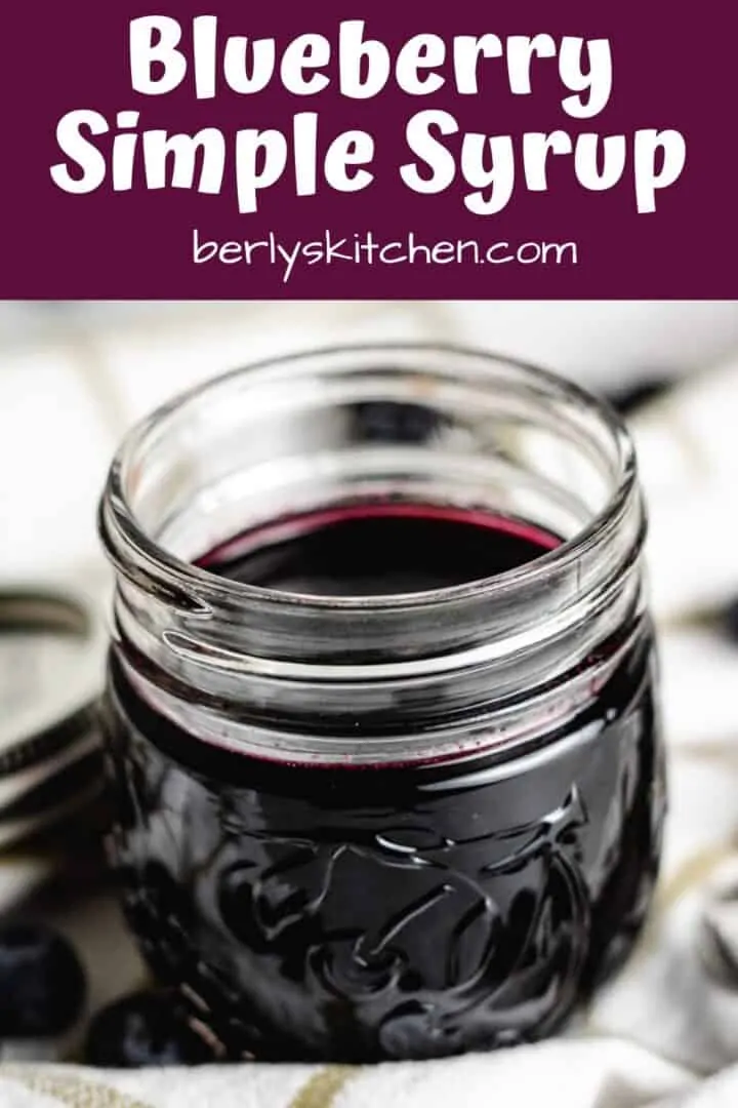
- depth to the glass mason jar at (381, 706): 11.7 inches
- the jar rim at (383, 603) camera depth: 11.4 inches
- camera depth of the blueberry at (145, 1034): 13.1 inches
